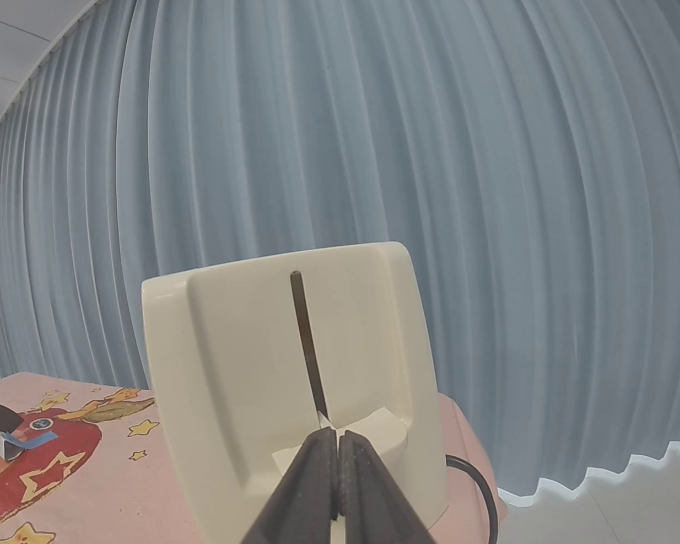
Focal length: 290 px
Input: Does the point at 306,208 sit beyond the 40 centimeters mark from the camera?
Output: Yep
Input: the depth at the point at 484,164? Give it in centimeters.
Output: About 71.5 centimeters from the camera.
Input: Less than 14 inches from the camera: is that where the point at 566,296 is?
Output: Nope
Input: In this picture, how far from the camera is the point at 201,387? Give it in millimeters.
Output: Maybe 84 millimeters.
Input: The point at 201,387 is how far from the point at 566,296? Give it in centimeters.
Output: I'd say 89.8 centimeters.
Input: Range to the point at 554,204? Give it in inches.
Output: Roughly 26.2 inches.
